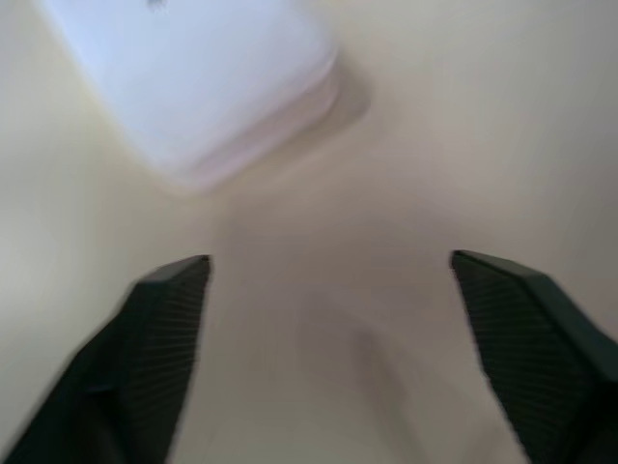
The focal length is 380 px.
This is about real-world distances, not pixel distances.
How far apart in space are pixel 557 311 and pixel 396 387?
5.4cm

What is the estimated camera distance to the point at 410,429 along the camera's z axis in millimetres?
102

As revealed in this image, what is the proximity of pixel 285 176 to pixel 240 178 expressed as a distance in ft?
0.054

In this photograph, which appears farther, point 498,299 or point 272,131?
point 272,131

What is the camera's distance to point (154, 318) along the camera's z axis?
6.6 cm

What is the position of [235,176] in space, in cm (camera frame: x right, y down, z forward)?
(-2.6, -2.1, 14.2)

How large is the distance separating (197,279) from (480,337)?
0.068 m

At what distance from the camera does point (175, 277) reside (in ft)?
0.253

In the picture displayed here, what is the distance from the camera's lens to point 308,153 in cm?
14.5

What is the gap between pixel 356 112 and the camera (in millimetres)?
150

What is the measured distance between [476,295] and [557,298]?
0.022 m

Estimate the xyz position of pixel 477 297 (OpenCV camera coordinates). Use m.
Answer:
(0.041, 0.015, 0.089)

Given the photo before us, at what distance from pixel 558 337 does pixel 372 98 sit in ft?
0.377

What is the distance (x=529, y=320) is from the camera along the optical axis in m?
0.069

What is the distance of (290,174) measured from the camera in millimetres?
142

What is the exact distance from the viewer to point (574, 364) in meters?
0.060

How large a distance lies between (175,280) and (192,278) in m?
0.011

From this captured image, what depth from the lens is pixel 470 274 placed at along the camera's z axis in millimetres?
92

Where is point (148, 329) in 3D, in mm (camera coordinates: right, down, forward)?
(-26, 16, 64)

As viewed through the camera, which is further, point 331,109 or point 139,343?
point 331,109

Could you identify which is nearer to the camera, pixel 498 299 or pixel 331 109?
pixel 498 299
